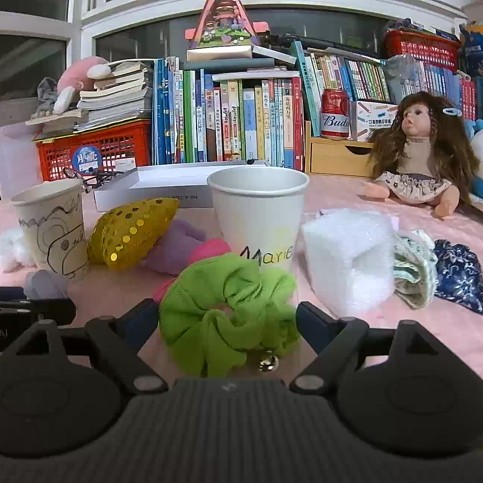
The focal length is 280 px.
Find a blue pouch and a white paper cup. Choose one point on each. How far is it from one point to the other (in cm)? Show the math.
Blue pouch: pixel (459, 275), depth ≈ 17.8 cm
White paper cup: pixel (259, 219), depth ≈ 18.1 cm
Difference in the image plane ≈ 18.7 cm
Depth difference = 18.1 - 17.8 = 0.3 cm
Straight-line distance = √(difference in the image plane² + depth difference²) = √(18.7² + 0.3²) = 18.7 cm
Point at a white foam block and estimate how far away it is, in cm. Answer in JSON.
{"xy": [348, 256], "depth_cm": 15.9}
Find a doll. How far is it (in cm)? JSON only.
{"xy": [418, 156], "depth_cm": 40.5}
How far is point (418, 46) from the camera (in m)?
0.459
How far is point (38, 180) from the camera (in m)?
0.686
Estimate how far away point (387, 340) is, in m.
0.077
